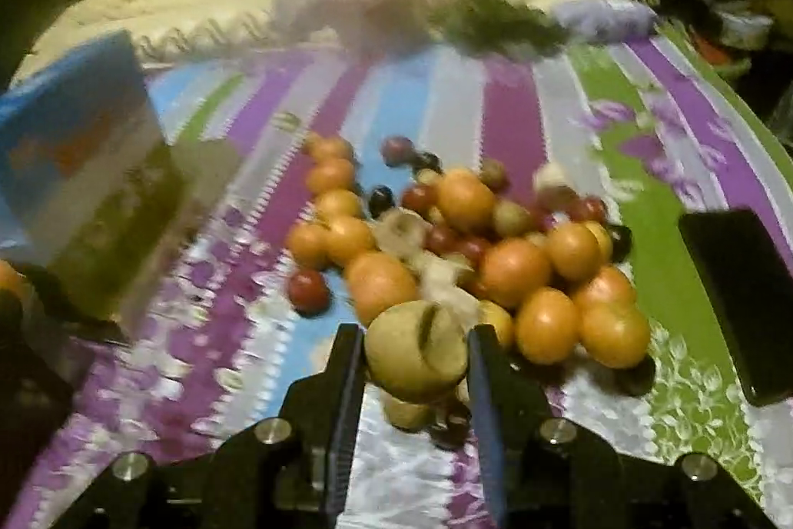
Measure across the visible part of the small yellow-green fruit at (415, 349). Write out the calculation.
True size ≈ 2.6 cm
Opposite edges: (409, 301), (424, 405)
Apparent size = sqrt((424 - 409)^2 + (405 - 301)^2) = 105 px
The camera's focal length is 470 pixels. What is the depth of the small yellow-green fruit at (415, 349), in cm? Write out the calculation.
Distance = focal length * true size / apparent size = 470 * 2.6 / 105 = 11.6 cm
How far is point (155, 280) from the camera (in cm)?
32.9
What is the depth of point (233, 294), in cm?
33.4
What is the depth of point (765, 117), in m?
1.001
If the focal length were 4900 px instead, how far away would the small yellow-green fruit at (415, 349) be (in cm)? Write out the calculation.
Distance = focal length * true size / apparent size = 4900 * 2.6 / 105 = 121.3 cm
